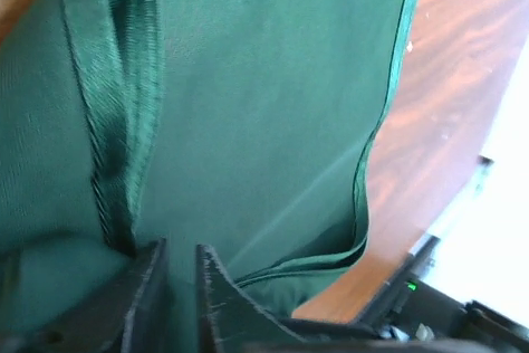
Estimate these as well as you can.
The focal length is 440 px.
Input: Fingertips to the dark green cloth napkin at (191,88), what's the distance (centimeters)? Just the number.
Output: 5.4
